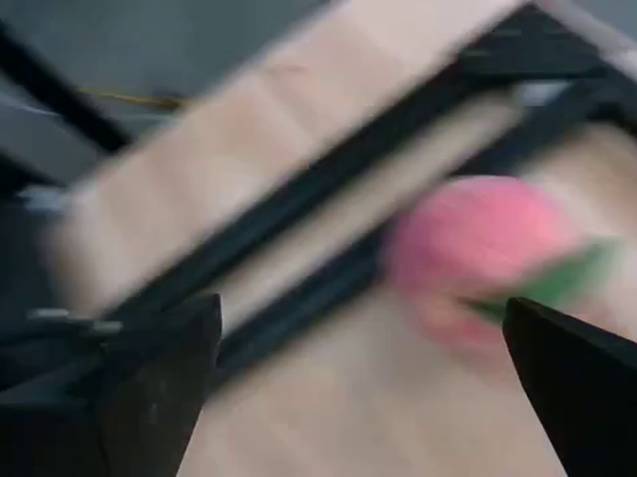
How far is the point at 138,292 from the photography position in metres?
0.254

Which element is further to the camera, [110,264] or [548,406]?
[110,264]

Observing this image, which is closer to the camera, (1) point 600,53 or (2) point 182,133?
(1) point 600,53

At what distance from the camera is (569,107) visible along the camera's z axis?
21.7 cm

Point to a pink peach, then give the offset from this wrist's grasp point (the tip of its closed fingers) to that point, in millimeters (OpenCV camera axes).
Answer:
[477, 259], offset (46, -12, 52)

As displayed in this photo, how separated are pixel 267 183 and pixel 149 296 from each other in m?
0.095

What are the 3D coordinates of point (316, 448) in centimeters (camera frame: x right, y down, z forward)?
(-0.1, 10.1, 20.5)

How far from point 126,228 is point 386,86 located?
0.189m

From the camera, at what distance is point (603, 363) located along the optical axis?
7.1 cm

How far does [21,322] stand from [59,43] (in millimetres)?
1769

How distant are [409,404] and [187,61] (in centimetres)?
143.8

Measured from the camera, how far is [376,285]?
21.9 cm

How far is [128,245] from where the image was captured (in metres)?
0.276

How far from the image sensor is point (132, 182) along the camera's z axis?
0.297m

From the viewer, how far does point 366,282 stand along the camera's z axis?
0.217m

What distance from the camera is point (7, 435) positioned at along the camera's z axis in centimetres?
4.3

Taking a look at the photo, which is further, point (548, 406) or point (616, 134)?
point (616, 134)

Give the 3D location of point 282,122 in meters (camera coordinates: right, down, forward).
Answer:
(-0.023, -0.075, 0.280)
